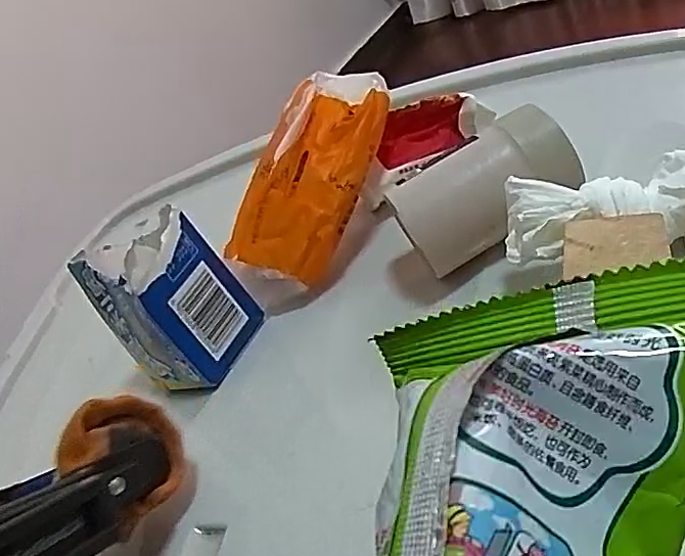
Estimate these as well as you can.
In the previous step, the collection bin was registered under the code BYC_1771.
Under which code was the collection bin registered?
The collection bin was registered under the code BYC_1771.

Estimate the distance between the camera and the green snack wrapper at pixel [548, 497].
81 millimeters.

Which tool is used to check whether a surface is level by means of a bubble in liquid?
A spirit level.

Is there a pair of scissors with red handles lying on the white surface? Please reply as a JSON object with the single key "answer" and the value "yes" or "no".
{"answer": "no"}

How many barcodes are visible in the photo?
There is one barcode visible.

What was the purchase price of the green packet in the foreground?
Cannot be determined from the photo.

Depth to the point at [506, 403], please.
89 millimeters.

